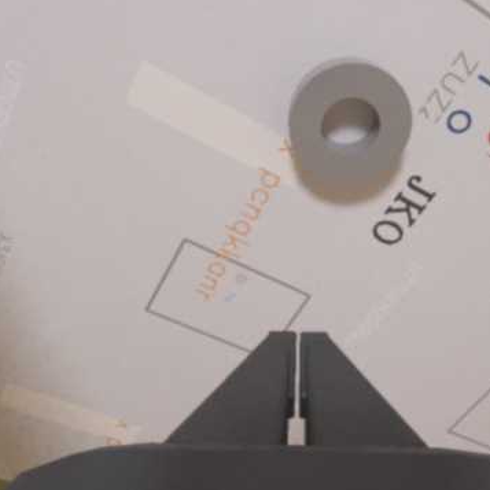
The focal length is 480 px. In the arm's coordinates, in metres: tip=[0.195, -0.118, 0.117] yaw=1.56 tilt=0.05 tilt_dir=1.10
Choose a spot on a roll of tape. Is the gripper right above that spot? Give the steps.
Roll of tape: pixel (364, 150)
Spot straight below the gripper: (288, 134)
Offset right in the picture ~ 0.042 m
Offset up in the picture ~ -0.004 m
Picture right, in the arm's axes = (cos(yaw), sin(yaw)) = (cos(1.56), sin(1.56)) = (0.011, 1.000)
Picture up, in the arm's axes = (-sin(yaw), cos(yaw)) = (-1.000, 0.011)
Move = offset right * picture right + offset up * picture up = 0.042 * (0.011, 1.000) + (-0.004) * (-1.000, 0.011) = (0.004, 0.042) m
Goal = tip + move = (0.195, -0.118) + (0.004, 0.042) = (0.199, -0.076) m
Length of the move = sqrt(0.004**2 + 0.042**2) = 0.042 m
Lined up (within 0.02 m)? 0.042 >= 0.02, so no
